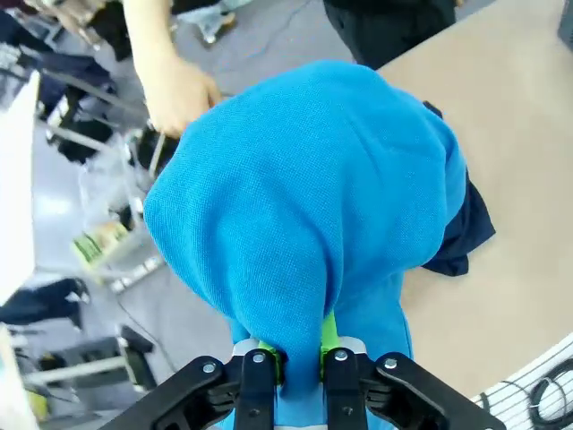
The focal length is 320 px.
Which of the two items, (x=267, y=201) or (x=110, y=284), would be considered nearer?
(x=267, y=201)

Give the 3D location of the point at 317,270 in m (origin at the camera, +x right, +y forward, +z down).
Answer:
(0.010, 0.102, 0.017)

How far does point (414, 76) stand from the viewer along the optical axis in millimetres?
527

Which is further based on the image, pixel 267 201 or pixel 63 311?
pixel 63 311

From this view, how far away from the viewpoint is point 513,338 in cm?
40.6

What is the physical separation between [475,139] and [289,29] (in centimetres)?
156.7

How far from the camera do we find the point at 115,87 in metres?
2.29

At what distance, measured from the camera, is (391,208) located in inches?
4.47

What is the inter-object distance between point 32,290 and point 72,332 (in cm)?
61.4

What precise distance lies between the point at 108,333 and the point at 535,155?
2378mm

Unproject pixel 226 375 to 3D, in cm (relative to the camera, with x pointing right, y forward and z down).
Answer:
(-1.9, 9.6, 5.2)

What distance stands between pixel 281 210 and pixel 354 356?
5.4 centimetres

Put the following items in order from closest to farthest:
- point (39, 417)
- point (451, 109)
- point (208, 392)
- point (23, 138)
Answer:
point (208, 392), point (451, 109), point (23, 138), point (39, 417)

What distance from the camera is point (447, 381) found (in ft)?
1.43

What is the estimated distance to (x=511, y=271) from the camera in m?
0.42

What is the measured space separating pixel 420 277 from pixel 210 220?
45.9cm

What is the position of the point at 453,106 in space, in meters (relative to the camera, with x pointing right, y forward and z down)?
(0.292, 0.493, -0.192)

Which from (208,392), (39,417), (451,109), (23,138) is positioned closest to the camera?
(208,392)

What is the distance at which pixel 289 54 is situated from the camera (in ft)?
5.40

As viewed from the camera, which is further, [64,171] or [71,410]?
[64,171]

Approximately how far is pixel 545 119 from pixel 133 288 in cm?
209.7

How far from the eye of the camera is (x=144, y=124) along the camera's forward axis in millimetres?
2031

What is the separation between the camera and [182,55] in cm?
201.2
